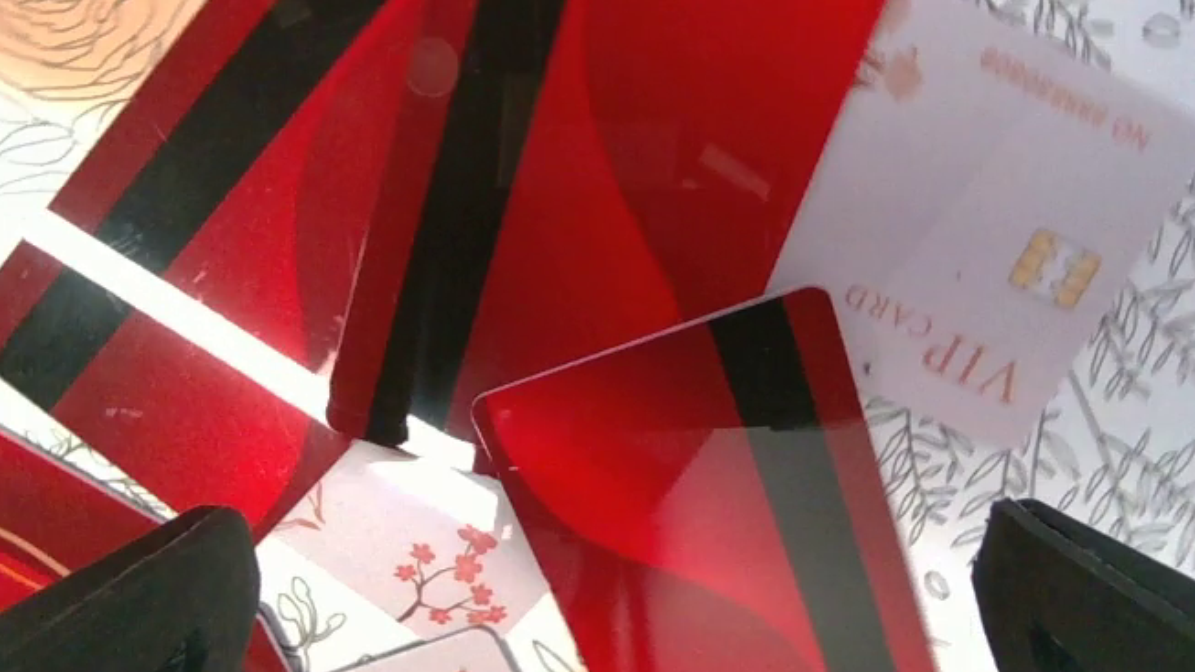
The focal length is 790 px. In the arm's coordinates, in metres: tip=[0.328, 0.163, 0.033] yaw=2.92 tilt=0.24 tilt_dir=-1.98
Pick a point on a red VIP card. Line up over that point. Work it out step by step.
Red VIP card: at (681, 451)
Where the gripper would land: (618, 459)
Gap right in the image ≈ 0.009 m
Gap up in the image ≈ 0.001 m
Image right, in the arm's axes = (cos(yaw), sin(yaw)) = (cos(2.92), sin(2.92)) = (-0.976, 0.220)
Image up, in the arm's axes = (-sin(yaw), cos(yaw)) = (-0.220, -0.976)
Move = gap right × image right + gap up × image up = 0.009 × (-0.976, 0.220) + 0.001 × (-0.220, -0.976) = (-0.009, 0.001) m
Target = tip + move = (0.328, 0.163) + (-0.009, 0.001) = (0.319, 0.164) m
Length of the move = √((-0.009)² + 0.001²) = 0.009 m
Lined up before moving (within 0.02 m)? 0.009 < 0.02, so yes
